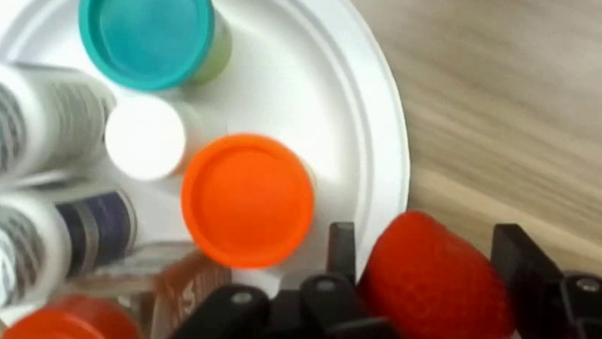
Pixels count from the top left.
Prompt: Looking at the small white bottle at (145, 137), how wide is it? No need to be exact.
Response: 4 cm

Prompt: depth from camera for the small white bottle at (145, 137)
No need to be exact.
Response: 21 cm

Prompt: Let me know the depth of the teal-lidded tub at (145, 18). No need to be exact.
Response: 20 cm

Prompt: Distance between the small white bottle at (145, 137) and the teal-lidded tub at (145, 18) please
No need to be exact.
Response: 4 cm

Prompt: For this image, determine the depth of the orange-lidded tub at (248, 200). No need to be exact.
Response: 21 cm

